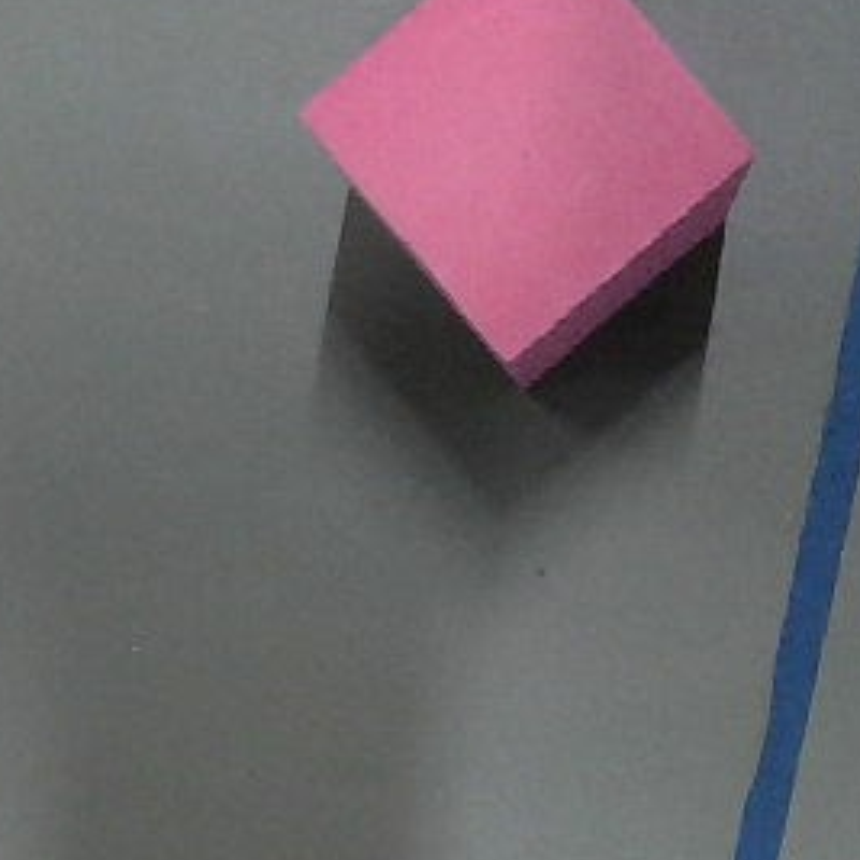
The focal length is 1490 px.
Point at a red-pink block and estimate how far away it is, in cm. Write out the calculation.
Position in the image: (526, 127)
Edges: (407, 248), (662, 36)
Size in pixels = √((662 − 407)² + (248 − 36)²) = 332 px
Actual size ≈ 6.0 cm
Depth = focal length × actual size / size in pixels = 1490 × 6.0 / 332 = 26.9 cm
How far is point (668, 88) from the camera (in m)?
0.27
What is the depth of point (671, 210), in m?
0.27
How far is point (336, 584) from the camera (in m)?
0.34
